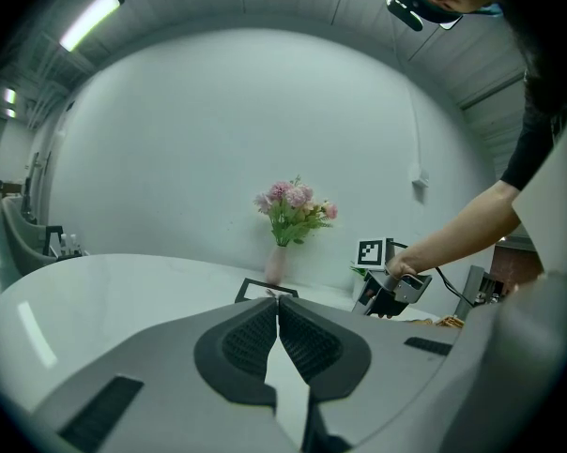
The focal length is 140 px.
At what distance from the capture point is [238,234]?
48.9cm

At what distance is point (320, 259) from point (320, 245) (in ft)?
0.18

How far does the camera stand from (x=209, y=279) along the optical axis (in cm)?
34.0

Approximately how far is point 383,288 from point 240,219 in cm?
45.5

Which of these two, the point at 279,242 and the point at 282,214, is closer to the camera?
the point at 282,214

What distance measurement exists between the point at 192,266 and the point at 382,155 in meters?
0.85

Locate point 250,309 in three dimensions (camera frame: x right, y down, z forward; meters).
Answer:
(-0.021, 0.054, 0.083)

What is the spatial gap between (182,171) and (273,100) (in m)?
0.47

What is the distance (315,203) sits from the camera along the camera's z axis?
0.40 meters

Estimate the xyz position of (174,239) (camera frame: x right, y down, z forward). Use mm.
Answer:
(-427, 50, 469)

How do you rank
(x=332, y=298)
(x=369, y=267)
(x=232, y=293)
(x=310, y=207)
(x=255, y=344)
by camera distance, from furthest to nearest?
(x=332, y=298) > (x=310, y=207) > (x=232, y=293) > (x=369, y=267) > (x=255, y=344)

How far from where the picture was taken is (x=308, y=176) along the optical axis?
1.645 ft

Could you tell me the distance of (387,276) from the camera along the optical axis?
22.4cm

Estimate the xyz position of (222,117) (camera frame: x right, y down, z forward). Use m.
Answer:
(-0.245, -0.447, 0.469)

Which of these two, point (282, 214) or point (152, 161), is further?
point (152, 161)

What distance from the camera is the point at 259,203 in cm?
36.3

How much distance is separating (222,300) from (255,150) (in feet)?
1.61

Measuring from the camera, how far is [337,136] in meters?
0.51

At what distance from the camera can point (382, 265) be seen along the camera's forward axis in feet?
0.77

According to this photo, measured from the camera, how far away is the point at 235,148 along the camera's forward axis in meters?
0.48

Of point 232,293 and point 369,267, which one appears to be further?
point 232,293

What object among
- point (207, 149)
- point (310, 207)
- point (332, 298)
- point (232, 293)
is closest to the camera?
point (232, 293)

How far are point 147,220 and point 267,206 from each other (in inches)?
21.24
